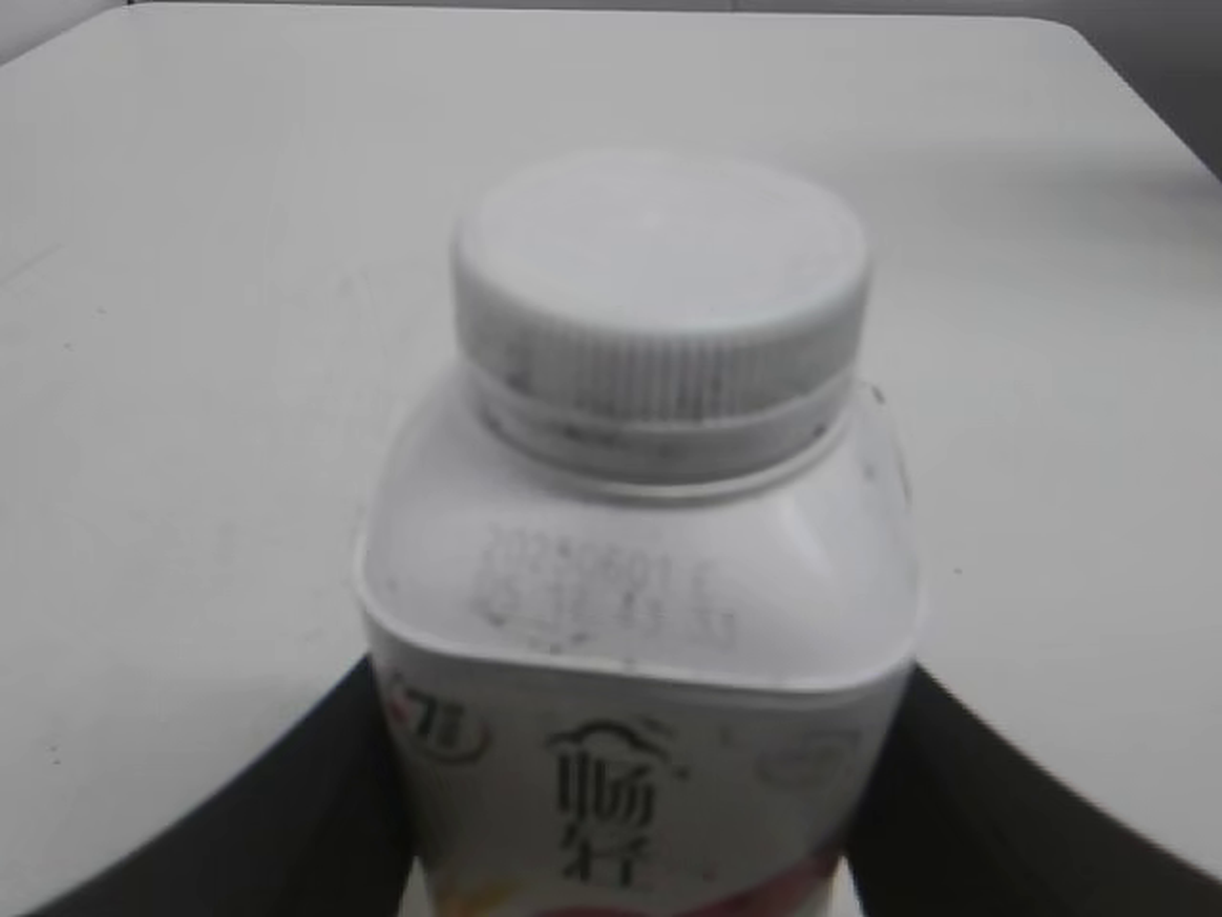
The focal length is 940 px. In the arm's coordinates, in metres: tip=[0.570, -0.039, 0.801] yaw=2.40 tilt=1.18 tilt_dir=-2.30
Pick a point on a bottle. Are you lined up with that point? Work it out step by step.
Bottle: at (642, 648)
Going straight down, the gripper lands at: (632, 704)
Offset right in the picture ≈ 0.002 m
Offset up in the picture ≈ -0.020 m, ignoring height (the point only appears above the landing spot because of the viewpoint)
Picture right, in the arm's axes = (cos(yaw), sin(yaw)) = (cos(2.40), sin(2.40)) = (-0.737, 0.675)
Picture up, in the arm's axes = (-sin(yaw), cos(yaw)) = (-0.675, -0.737)
Move = offset right × picture right + offset up × picture up = 0.002 × (-0.737, 0.675) + (-0.020) × (-0.675, -0.737) = (0.012, 0.016) m
Goal = tip + move = (0.570, -0.039) + (0.012, 0.016) = (0.582, -0.023) m
Length of the move = √(0.012² + 0.016²) = 0.02000 m
Lined up (within 0.02 m)? 0.02000 ≥ 0.02, so no
